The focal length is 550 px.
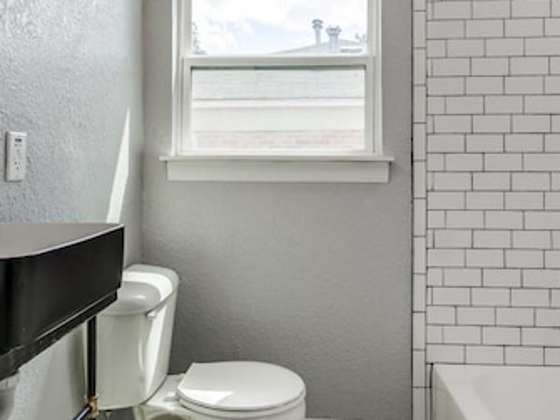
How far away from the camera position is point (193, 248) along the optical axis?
246cm

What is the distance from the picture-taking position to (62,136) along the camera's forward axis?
5.21ft

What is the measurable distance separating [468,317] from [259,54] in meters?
1.47

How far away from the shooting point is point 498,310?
2.47 m

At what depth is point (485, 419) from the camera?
199 centimetres

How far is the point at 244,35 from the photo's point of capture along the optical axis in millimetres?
2485

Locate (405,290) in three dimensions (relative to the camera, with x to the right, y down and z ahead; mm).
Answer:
(538, 338, 2466)

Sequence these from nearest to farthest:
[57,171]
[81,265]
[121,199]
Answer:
1. [81,265]
2. [57,171]
3. [121,199]

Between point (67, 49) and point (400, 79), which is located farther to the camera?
point (400, 79)

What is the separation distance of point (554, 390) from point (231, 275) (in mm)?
1397

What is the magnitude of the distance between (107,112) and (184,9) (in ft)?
2.56

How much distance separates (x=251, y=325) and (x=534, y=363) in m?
1.21

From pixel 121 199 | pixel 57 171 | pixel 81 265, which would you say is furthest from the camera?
pixel 121 199

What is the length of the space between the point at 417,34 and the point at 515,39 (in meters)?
0.41

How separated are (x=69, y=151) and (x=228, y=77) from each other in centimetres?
104

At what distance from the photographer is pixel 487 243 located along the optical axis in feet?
8.03

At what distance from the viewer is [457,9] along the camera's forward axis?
92.3 inches

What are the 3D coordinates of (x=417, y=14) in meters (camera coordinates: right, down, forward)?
(0.59, -0.85, 2.35)

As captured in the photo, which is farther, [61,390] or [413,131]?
[413,131]

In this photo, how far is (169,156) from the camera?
2.40 metres

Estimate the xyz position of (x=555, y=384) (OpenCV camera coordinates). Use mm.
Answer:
(1119, 697, 2398)

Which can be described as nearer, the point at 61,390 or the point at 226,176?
the point at 61,390

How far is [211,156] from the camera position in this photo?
7.79ft
